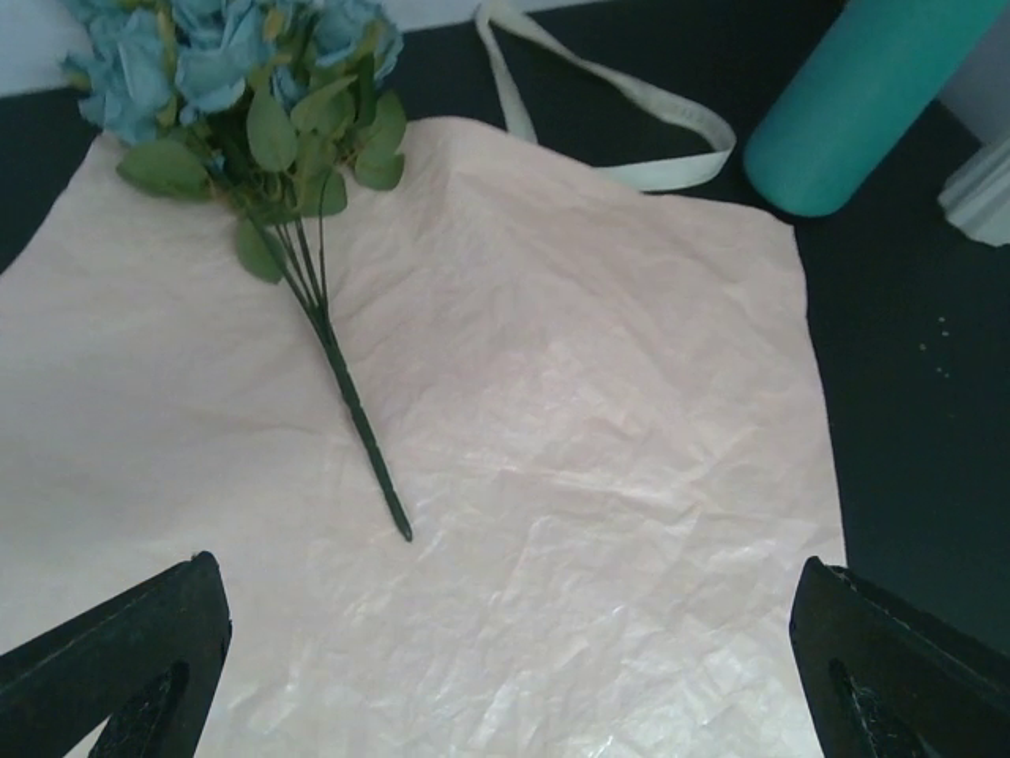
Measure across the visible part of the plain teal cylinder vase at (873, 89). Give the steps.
Actual span ~ 8.7 cm
Edges: (819, 46), (913, 121)
Apparent span = sqrt((913 - 819)**2 + (121 - 46)**2) = 120 px
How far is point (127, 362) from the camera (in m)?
0.37
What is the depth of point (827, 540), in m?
0.39
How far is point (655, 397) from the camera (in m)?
0.41
